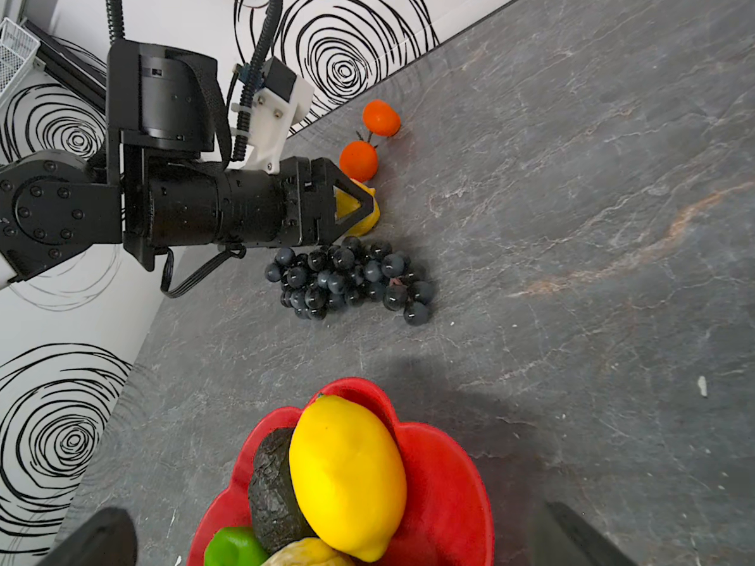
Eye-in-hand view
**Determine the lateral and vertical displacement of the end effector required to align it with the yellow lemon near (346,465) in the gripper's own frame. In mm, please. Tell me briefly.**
Go 7 mm right and 105 mm down.

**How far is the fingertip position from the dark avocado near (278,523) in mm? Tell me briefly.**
205 mm, roughly.

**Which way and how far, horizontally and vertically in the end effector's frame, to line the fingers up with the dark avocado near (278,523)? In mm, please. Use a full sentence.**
It's 36 mm left and 164 mm down in the gripper's frame.

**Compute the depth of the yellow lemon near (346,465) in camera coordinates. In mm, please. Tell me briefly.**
Looks like 239 mm.

